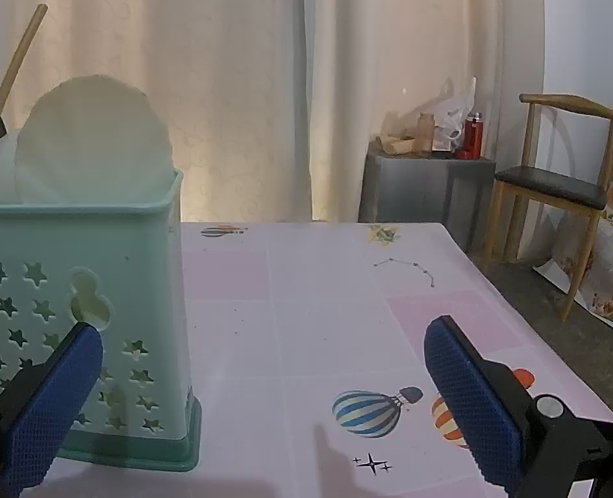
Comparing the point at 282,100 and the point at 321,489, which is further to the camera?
the point at 282,100

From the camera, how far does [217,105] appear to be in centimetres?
128.2

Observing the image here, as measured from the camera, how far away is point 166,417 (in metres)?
0.17

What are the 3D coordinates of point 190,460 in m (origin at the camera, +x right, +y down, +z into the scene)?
(-0.057, 0.113, 0.189)

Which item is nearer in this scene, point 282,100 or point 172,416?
point 172,416

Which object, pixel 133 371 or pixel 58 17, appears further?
pixel 58 17

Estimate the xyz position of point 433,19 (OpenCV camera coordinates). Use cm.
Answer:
(51.3, -85.3, 132.7)

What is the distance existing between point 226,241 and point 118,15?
1.09 meters

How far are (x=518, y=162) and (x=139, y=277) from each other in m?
1.58

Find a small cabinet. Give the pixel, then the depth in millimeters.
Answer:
(421, 193), 1389 millimeters

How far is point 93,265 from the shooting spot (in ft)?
0.43

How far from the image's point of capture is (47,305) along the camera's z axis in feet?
0.44

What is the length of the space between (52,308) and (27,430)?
8.2 centimetres

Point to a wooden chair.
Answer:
(563,181)

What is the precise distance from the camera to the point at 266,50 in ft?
4.06

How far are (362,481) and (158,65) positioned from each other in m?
1.33

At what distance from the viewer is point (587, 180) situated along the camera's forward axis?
1.37 meters

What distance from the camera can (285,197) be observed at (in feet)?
4.78

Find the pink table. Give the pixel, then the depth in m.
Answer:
[330,317], 0.343 m

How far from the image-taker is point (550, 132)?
127.1 centimetres
